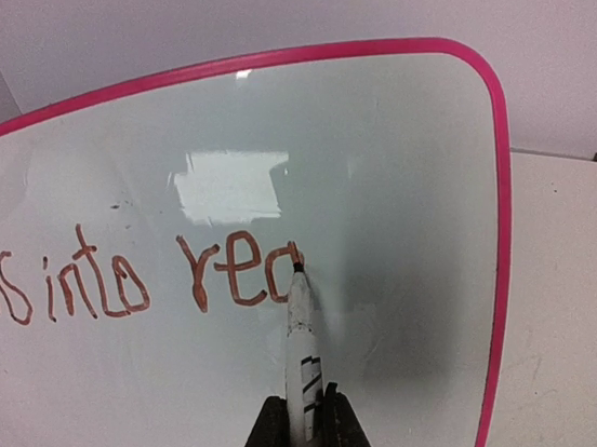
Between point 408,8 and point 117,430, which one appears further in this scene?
point 408,8

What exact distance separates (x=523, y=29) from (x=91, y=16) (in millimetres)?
632

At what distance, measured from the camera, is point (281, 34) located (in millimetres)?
457

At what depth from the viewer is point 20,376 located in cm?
16.4

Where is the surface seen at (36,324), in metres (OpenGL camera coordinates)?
(-0.136, -0.052, -0.156)

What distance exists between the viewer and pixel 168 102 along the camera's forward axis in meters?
0.13

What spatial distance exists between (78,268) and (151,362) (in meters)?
0.05

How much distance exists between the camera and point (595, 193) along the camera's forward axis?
0.38m

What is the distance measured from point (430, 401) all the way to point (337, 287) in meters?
0.07

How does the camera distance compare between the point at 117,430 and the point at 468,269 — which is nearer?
the point at 468,269

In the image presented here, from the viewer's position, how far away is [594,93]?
1.272ft

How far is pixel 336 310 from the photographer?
143 millimetres

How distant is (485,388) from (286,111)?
151 millimetres

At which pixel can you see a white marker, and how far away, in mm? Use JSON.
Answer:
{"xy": [302, 342], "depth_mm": 108}

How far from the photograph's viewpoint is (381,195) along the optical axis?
0.441 feet

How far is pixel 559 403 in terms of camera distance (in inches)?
9.26

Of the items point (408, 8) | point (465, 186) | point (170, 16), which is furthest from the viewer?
point (170, 16)

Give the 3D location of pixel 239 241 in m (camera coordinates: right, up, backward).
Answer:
(-0.022, -0.007, -0.141)
